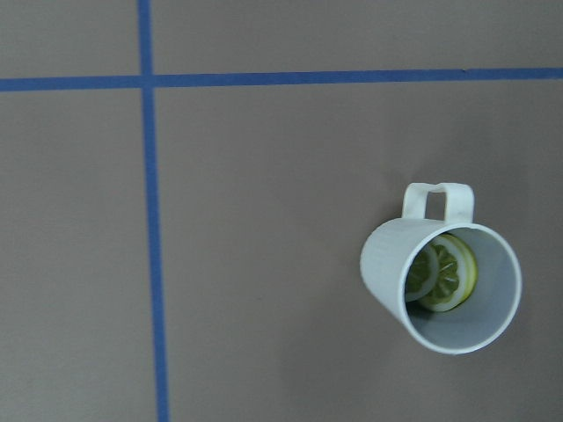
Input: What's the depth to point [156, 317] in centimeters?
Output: approx. 31.0 centimeters
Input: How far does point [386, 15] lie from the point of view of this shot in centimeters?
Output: approx. 31.0 centimeters
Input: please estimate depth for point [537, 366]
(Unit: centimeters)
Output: approx. 34.4 centimeters
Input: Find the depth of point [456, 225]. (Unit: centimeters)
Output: approx. 24.7 centimeters
